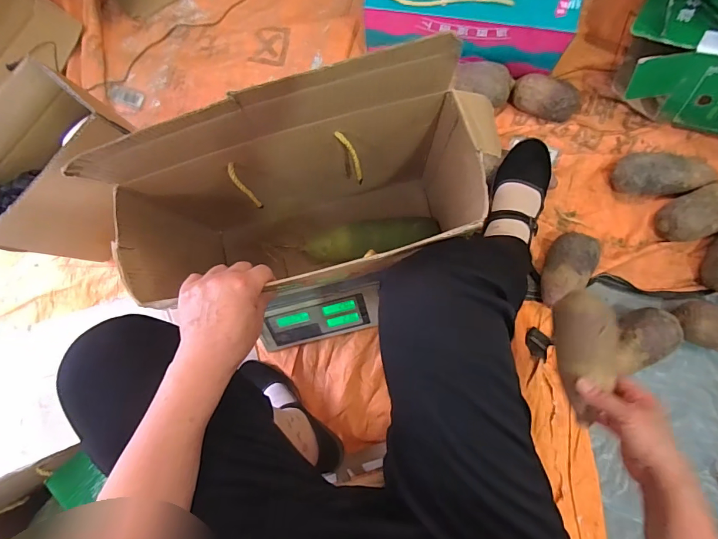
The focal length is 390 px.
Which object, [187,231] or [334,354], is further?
[334,354]

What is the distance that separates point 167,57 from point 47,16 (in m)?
0.33

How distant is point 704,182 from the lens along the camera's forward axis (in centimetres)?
68.9

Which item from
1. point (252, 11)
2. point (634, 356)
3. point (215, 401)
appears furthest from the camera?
point (252, 11)

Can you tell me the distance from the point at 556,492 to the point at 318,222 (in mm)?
601

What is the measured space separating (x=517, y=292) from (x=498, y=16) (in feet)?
1.52

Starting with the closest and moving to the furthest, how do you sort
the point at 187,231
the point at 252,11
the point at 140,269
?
the point at 140,269 < the point at 187,231 < the point at 252,11

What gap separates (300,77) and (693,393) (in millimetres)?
797

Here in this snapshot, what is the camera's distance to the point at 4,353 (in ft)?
2.62

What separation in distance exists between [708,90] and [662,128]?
0.314 ft

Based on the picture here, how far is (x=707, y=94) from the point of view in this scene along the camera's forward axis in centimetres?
64.2

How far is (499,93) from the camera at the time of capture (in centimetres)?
70.5

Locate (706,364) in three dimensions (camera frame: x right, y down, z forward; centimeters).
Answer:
(57.5, 15.9, 68.9)

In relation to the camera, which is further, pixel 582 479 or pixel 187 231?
pixel 582 479

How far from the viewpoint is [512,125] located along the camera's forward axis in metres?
0.76

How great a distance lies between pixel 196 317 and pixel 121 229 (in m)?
0.14

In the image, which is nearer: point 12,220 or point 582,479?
point 12,220

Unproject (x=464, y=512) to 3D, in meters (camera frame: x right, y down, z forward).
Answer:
(0.086, 0.202, 0.328)

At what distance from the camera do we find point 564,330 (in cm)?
50.1

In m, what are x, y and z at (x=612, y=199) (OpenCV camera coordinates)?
(0.458, -0.127, 0.751)

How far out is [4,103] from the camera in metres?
0.57

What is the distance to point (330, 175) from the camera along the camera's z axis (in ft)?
1.77

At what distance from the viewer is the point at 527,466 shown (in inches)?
13.29
